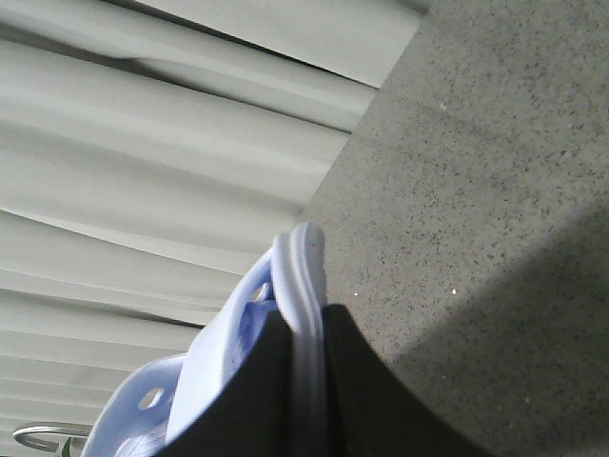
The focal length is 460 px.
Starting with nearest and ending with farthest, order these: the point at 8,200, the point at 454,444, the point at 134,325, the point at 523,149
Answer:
the point at 454,444
the point at 523,149
the point at 8,200
the point at 134,325

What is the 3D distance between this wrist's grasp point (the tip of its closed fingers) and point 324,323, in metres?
0.016

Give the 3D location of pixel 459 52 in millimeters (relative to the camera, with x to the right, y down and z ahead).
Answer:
(138, -151, 429)

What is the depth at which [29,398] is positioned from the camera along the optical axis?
136.4 cm

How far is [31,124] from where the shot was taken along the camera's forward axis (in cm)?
64.2

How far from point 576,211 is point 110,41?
49.9 cm

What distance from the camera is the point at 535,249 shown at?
0.947 ft

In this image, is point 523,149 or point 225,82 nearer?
point 523,149

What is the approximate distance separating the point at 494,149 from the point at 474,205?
43 millimetres

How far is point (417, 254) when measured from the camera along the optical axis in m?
0.411

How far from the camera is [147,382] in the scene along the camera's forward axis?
24.9 cm

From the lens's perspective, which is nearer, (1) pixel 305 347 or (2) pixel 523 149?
(1) pixel 305 347

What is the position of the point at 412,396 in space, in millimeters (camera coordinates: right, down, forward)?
(17, 29, 76)

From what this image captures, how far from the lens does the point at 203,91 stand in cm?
60.0

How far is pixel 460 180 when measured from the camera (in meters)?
0.378

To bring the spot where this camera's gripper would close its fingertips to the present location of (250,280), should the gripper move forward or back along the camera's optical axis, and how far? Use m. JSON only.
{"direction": "forward", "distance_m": 0.043}

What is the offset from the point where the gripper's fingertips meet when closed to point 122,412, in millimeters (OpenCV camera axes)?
(-98, 70, 129)

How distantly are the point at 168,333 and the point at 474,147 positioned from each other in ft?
3.049

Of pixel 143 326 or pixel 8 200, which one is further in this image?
pixel 143 326

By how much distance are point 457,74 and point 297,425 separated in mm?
411

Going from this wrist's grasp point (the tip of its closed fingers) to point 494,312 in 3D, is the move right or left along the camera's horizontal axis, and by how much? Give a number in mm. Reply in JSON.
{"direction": "right", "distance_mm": 122}

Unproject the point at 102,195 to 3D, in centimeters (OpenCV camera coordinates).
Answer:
(-30.6, -3.4, 69.8)

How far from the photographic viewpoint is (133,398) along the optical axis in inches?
9.73

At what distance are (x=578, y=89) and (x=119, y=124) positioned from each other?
1.746 ft

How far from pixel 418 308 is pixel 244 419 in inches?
13.31

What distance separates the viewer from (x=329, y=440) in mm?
64

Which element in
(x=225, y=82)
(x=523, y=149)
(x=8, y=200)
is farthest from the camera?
(x=8, y=200)
